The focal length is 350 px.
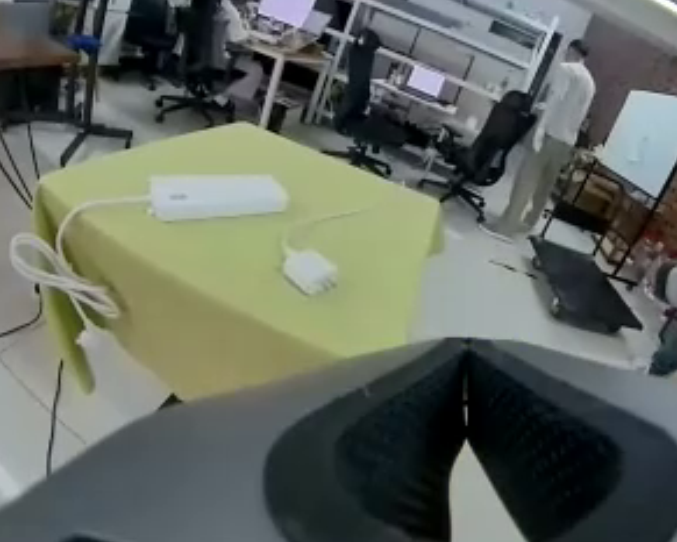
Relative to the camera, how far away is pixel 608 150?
2707 millimetres

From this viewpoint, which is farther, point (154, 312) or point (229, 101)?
point (229, 101)

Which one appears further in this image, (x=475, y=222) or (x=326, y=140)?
(x=326, y=140)

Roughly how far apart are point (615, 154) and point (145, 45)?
15.838 feet

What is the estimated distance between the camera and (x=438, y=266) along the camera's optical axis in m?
2.08

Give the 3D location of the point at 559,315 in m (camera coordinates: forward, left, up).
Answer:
(1.895, -1.302, -0.336)

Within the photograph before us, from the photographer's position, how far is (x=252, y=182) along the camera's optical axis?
2.140ft

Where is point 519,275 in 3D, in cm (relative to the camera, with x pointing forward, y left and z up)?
(217.8, -119.4, -7.7)

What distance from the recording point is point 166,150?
0.72 m

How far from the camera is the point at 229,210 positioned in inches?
23.41

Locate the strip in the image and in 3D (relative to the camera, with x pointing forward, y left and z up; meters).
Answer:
(217,201), at (0.576, 0.196, 0.104)

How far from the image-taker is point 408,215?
78.3 cm

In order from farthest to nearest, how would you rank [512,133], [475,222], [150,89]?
[150,89]
[475,222]
[512,133]

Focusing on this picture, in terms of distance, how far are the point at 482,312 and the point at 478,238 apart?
34.73 inches

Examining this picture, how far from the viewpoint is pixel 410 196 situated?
876 mm

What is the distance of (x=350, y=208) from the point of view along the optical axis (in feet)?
2.45

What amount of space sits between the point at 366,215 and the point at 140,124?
8.130ft

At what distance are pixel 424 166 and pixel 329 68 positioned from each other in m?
1.43
